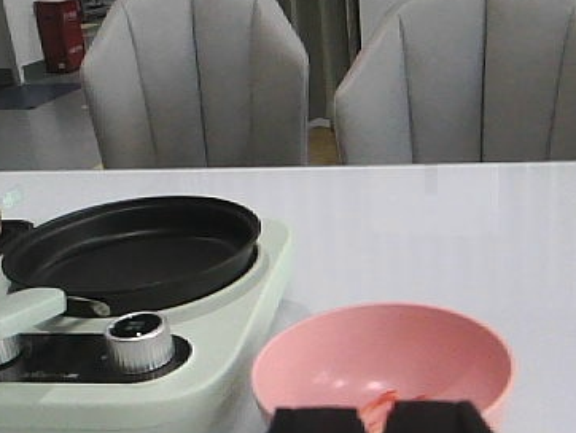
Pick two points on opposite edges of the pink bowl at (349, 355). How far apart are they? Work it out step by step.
Actual span ≈ 12.9 cm
Opposite edges: (259, 357), (513, 366)
Span in pixels = √((513 - 259)² + (366 - 357)²) = 254 px
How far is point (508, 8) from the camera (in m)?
1.316
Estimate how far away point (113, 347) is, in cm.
39.6
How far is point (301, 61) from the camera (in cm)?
168.8
